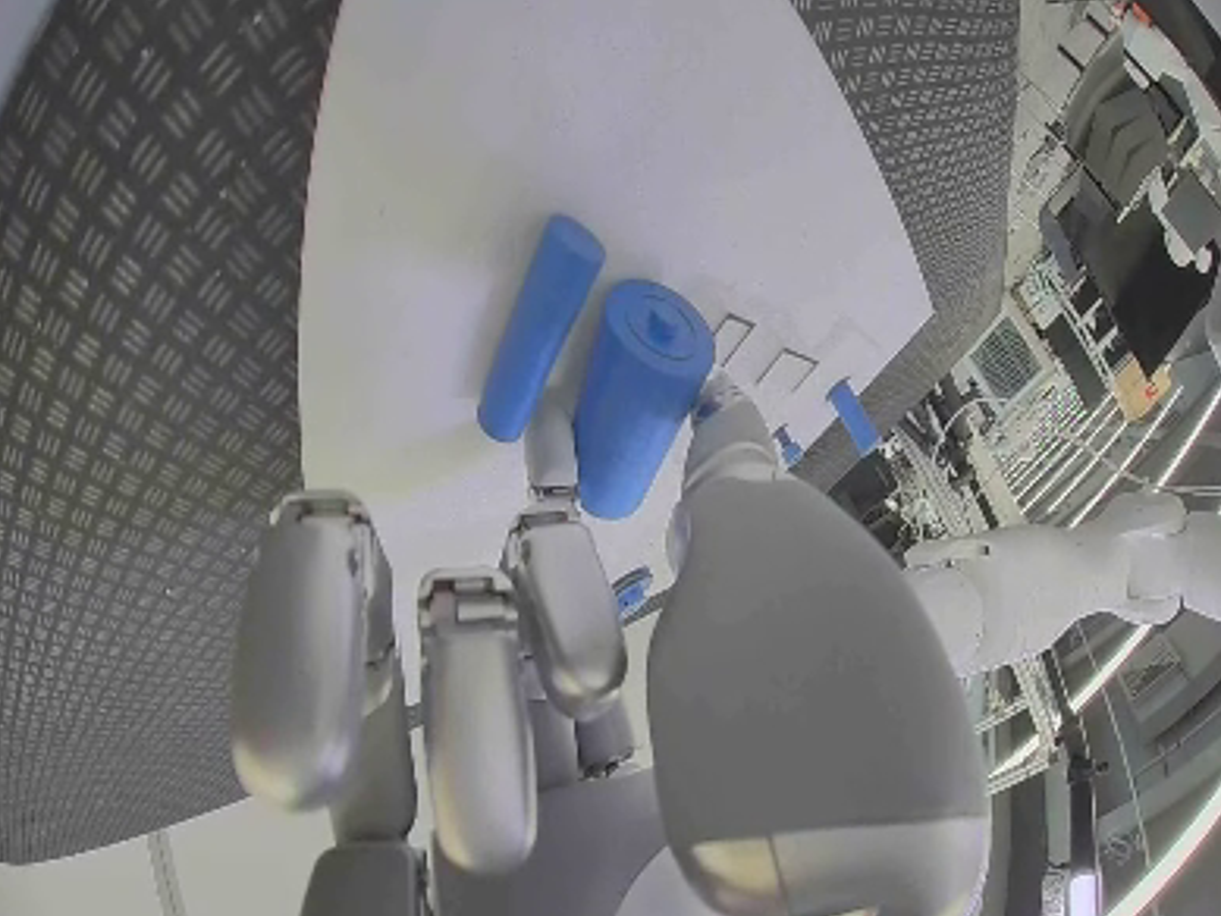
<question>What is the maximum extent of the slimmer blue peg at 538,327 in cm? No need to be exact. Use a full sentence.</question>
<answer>The length of the slimmer blue peg at 538,327 is about 5 cm.</answer>
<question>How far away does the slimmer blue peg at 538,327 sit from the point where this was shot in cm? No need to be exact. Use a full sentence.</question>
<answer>Seen from the camera, the slimmer blue peg at 538,327 lies at a depth of 9 cm.</answer>
